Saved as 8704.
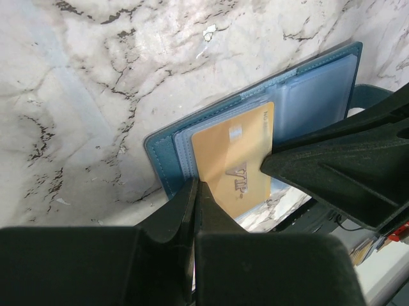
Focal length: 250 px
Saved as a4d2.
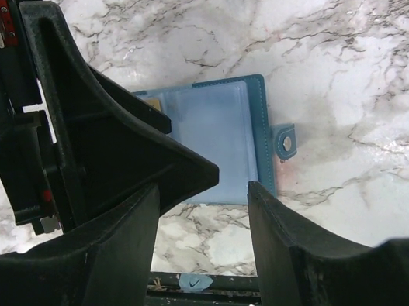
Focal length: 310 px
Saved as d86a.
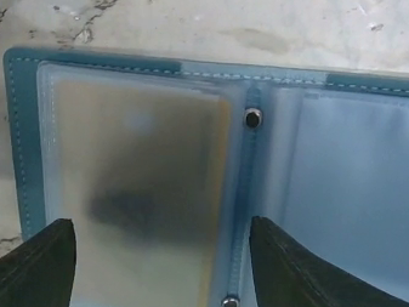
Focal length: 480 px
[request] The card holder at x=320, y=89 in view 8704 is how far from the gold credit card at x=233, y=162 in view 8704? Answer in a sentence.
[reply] The straight-line distance between the gold credit card at x=233, y=162 in view 8704 and the card holder at x=320, y=89 in view 8704 is 0.076 m.
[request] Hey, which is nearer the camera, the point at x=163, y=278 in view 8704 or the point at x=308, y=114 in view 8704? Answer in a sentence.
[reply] For the point at x=163, y=278 in view 8704 versus the point at x=308, y=114 in view 8704, closer to the camera is the point at x=163, y=278 in view 8704.
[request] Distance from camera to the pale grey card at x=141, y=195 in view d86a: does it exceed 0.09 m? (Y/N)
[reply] Y
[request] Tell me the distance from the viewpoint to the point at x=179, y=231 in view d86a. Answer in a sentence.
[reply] Along the camera's viewing axis, the point at x=179, y=231 in view d86a is 0.157 m out.
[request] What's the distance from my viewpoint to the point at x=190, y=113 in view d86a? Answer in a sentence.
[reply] The depth of the point at x=190, y=113 in view d86a is 0.140 m.
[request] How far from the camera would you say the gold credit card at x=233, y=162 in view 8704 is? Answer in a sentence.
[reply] The camera depth at the gold credit card at x=233, y=162 in view 8704 is 0.155 m.
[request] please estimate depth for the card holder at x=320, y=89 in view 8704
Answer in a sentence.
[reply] The estimated depth of the card holder at x=320, y=89 in view 8704 from the camera is 0.165 m.
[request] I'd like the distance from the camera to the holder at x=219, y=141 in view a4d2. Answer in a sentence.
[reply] The estimated depth of the holder at x=219, y=141 in view a4d2 from the camera is 0.241 m.
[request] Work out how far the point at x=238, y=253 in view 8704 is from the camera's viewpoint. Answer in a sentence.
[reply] In camera coordinates, the point at x=238, y=253 in view 8704 has a depth of 0.031 m.
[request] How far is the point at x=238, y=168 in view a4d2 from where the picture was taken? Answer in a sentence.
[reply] The depth of the point at x=238, y=168 in view a4d2 is 0.240 m.
